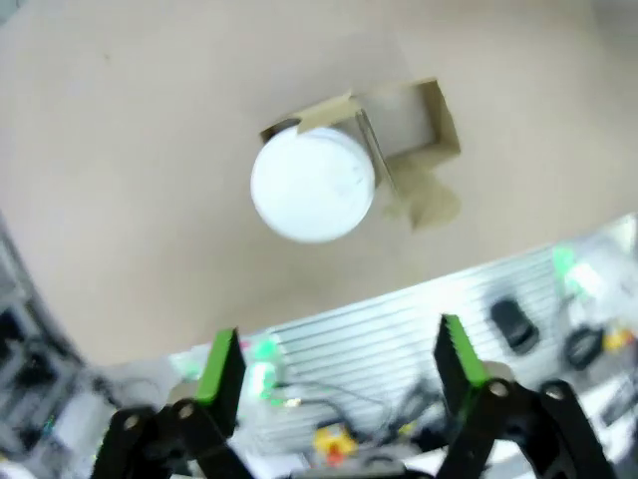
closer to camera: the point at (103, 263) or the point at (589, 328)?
I'd say the point at (103, 263).

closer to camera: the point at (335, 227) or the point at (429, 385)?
I'd say the point at (335, 227).

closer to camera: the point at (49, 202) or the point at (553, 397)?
I'd say the point at (553, 397).

